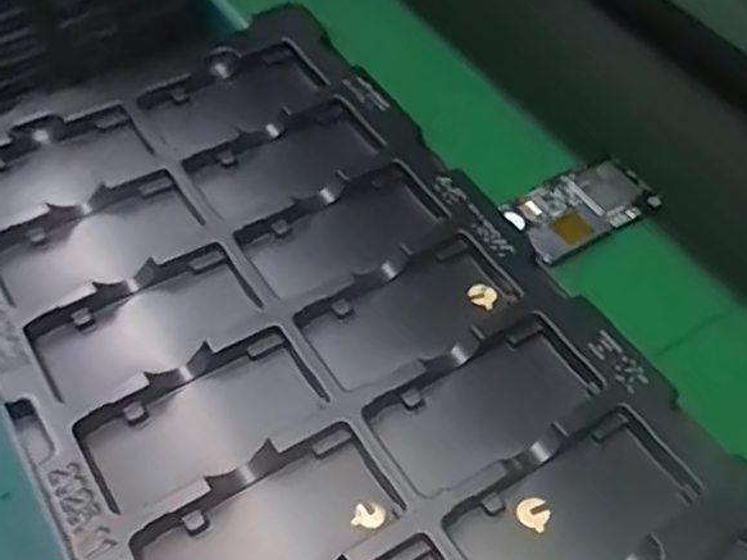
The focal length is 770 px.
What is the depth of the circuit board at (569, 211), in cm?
57.4
